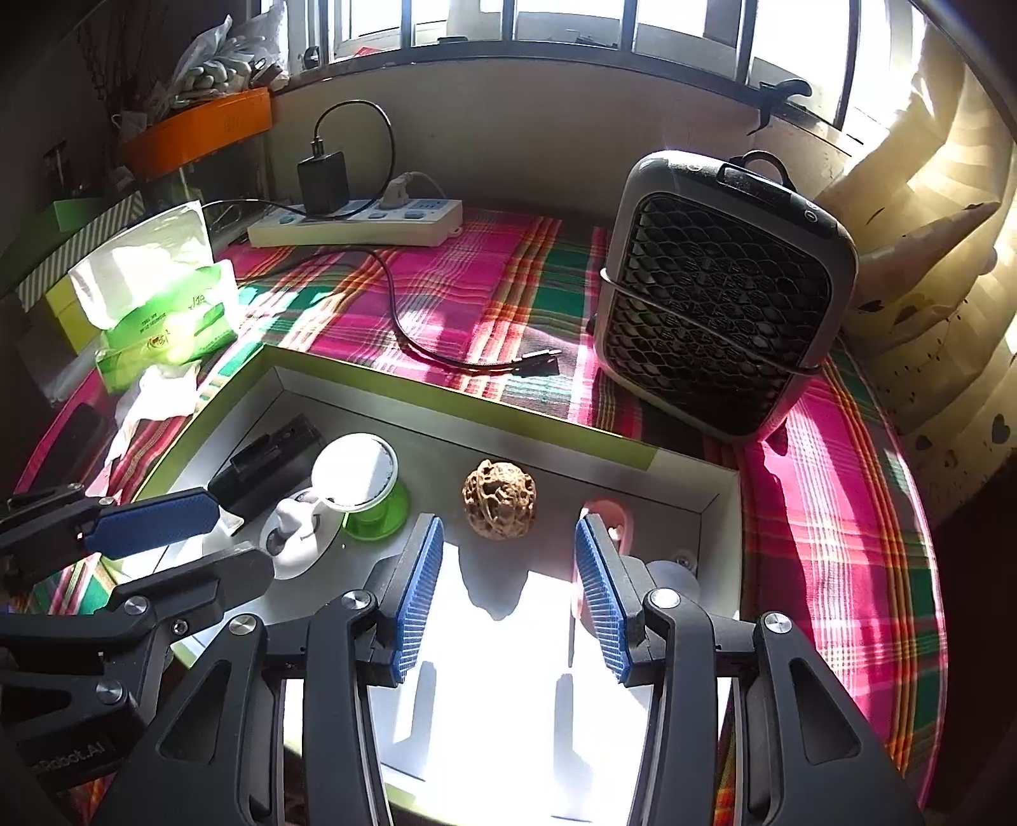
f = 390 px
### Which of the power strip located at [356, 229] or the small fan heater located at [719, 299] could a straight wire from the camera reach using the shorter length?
the small fan heater

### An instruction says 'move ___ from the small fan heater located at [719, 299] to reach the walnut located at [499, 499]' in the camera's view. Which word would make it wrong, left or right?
right

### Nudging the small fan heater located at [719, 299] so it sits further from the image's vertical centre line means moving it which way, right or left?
right

